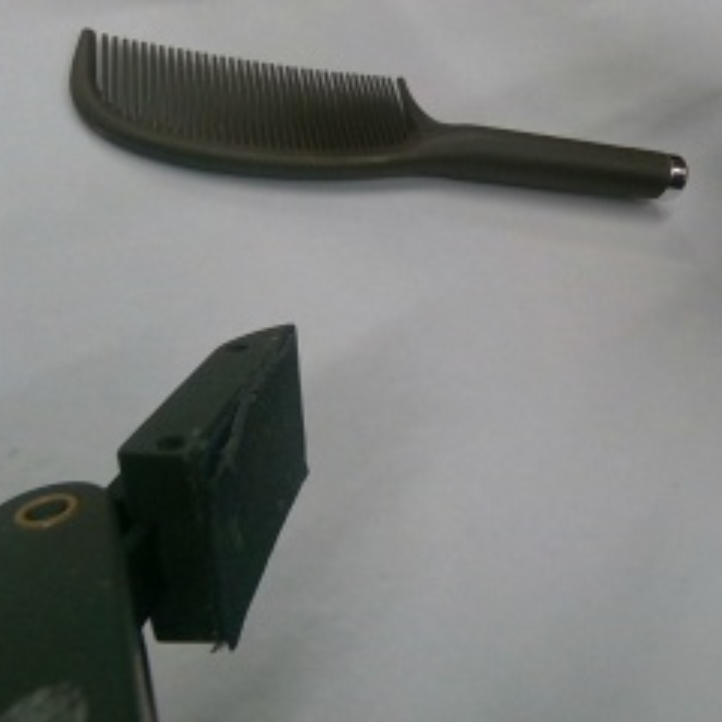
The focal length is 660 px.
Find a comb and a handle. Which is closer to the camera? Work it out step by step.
Comb: pixel (221, 112), depth ≈ 20.3 cm
Handle: pixel (464, 151), depth ≈ 22.7 cm
Compare the depths: 20.3 < 22.7
Closer: comb
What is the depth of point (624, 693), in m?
0.165
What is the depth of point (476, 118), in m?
0.260
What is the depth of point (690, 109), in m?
0.339
